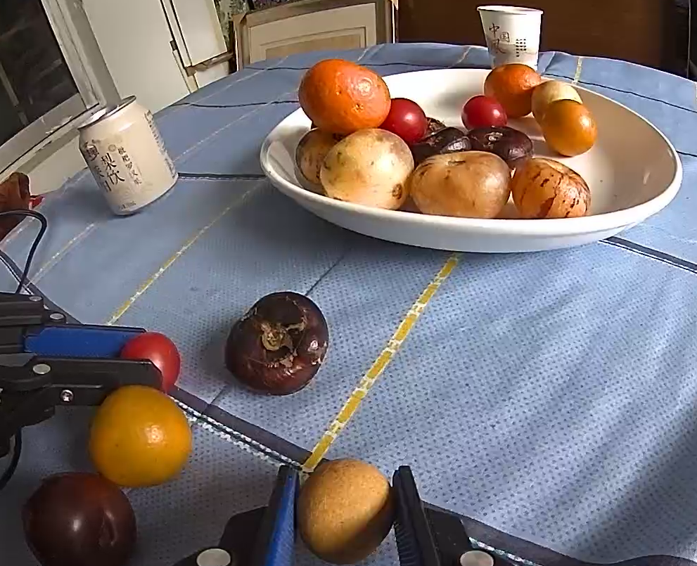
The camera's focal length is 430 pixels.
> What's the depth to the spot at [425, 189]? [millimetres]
around 189 mm
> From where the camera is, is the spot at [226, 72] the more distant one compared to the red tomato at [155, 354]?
yes
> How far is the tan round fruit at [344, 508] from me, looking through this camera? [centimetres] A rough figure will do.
around 10 cm
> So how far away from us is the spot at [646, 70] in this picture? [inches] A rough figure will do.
around 16 in
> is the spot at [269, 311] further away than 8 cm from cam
yes
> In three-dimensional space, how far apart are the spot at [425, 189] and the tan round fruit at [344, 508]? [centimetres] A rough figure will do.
around 14 cm
